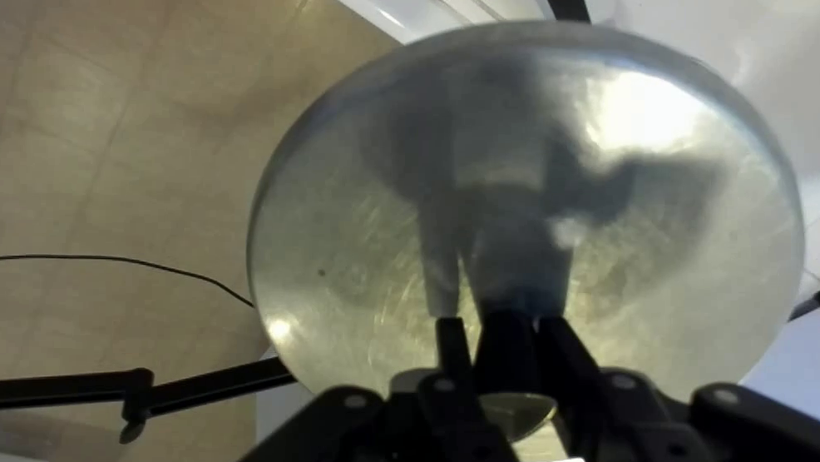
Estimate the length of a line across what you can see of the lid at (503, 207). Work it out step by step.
True size ≈ 13.5 cm
Opposite edges: (253, 202), (802, 214)
Apparent size = √((802 − 253)² + (214 − 202)²) = 549 px
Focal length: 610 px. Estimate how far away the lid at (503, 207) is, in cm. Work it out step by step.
Distance = focal length × true size ÷ apparent size = 610 × 13.5 ÷ 549 = 15.0 cm
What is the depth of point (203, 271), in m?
1.73
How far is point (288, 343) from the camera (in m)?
0.18
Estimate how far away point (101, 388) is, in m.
0.62
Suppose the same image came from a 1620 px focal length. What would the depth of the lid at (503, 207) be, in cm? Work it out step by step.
Distance = focal length × true size ÷ apparent size = 1620 × 13.5 ÷ 549 = 39.8 cm
